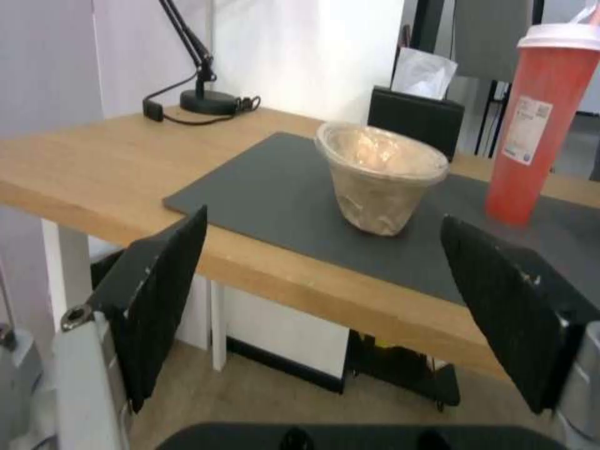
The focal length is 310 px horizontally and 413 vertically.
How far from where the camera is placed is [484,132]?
256.0 centimetres

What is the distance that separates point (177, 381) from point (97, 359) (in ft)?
3.870

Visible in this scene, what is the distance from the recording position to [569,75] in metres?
0.345

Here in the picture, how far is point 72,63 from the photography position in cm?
89.7

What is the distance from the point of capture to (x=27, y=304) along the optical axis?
865mm

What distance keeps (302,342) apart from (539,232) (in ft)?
2.840

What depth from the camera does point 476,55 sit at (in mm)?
1778

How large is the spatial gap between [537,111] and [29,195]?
1.984 feet

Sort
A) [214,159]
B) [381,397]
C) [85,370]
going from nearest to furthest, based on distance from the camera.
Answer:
[85,370] → [214,159] → [381,397]

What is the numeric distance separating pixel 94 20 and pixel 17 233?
0.540 m

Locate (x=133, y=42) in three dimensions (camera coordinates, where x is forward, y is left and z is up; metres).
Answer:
(0.941, 0.521, 0.440)

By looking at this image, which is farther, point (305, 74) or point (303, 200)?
point (305, 74)

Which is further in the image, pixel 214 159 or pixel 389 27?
pixel 389 27

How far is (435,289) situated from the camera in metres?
0.277

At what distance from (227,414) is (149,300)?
1082 millimetres

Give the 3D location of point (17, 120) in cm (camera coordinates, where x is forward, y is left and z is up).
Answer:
(76.2, 71.8, 20.8)

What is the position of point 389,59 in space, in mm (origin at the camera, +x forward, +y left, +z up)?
(795, -238, 337)

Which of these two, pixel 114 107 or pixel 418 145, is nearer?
pixel 418 145

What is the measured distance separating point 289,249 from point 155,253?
8.25 inches

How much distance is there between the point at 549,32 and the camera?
13.68 inches

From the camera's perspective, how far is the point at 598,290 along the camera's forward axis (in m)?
0.312

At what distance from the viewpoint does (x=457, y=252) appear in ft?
0.359

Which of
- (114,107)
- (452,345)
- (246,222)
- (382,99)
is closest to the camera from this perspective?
(452,345)
